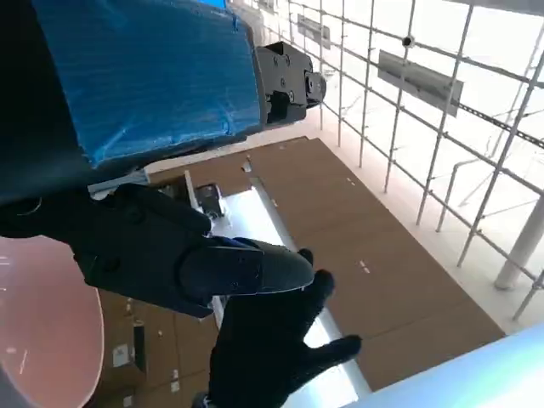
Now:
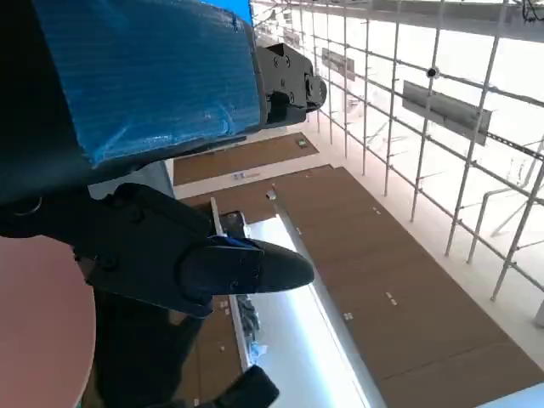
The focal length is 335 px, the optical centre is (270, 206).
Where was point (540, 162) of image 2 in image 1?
[507, 133]
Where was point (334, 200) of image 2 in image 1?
[309, 172]
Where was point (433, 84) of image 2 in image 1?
[408, 54]
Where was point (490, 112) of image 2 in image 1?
[462, 83]
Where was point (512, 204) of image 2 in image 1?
[480, 174]
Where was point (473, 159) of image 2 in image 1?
[444, 130]
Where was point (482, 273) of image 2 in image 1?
[450, 241]
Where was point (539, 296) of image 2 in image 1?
[500, 260]
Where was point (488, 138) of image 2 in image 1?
[459, 110]
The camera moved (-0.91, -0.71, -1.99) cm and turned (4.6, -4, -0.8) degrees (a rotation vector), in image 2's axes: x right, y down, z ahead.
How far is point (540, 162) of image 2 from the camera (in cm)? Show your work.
In image 1: (507, 133)
Lens distortion: small
Without the rotation = (507, 133) rotated by (-4.6, 4, 0.8) degrees = (541, 161)
Disparity in x = 541 - 540 = 1 px, too small to triangulate
Estimated depth ≈ 265.3 cm
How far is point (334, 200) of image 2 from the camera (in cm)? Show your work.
In image 1: (309, 172)
Lens distortion: small
Without the rotation = (309, 172) rotated by (-4.6, 4, 0.8) degrees = (333, 200)
Disparity in x = 333 - 334 = -1 px, too small to triangulate
Estimated depth ≈ 388.0 cm
